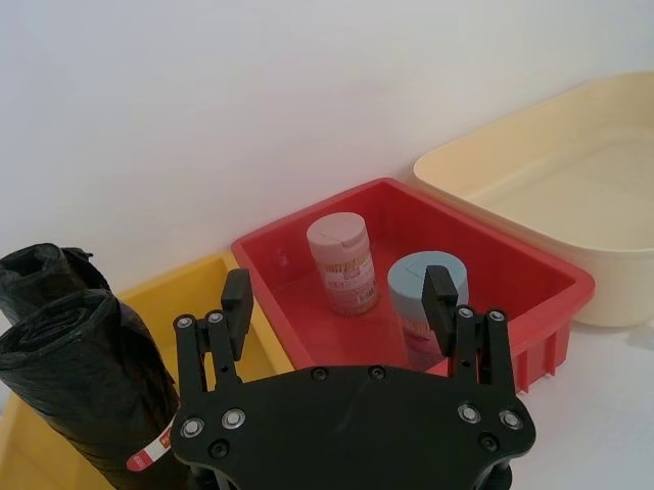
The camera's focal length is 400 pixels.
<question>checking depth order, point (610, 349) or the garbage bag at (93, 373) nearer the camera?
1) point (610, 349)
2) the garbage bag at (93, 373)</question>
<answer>2) the garbage bag at (93, 373)</answer>
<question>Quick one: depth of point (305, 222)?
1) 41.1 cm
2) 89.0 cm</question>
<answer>1) 41.1 cm</answer>
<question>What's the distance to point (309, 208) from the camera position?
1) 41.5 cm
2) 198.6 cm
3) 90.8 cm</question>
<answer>1) 41.5 cm</answer>
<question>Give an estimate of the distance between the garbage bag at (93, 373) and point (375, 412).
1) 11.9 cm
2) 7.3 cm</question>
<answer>1) 11.9 cm</answer>
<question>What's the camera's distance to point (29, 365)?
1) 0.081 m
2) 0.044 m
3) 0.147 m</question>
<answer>3) 0.147 m</answer>
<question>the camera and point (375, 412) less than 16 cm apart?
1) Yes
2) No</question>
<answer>1) Yes</answer>
